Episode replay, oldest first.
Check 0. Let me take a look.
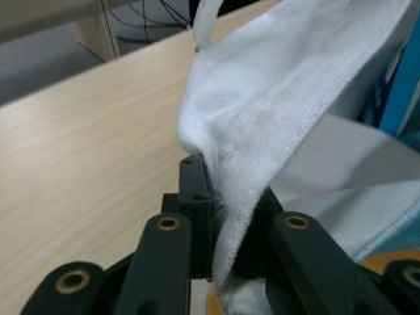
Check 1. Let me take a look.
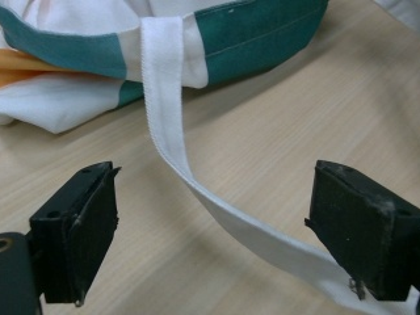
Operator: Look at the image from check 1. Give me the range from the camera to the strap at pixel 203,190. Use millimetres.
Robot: 128 millimetres
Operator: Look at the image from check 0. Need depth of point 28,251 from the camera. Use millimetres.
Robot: 220 millimetres
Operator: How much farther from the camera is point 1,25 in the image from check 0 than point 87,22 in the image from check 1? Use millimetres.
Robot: 1009 millimetres
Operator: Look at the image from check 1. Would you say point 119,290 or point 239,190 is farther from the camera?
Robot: point 239,190
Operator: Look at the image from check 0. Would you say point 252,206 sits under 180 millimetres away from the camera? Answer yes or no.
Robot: yes
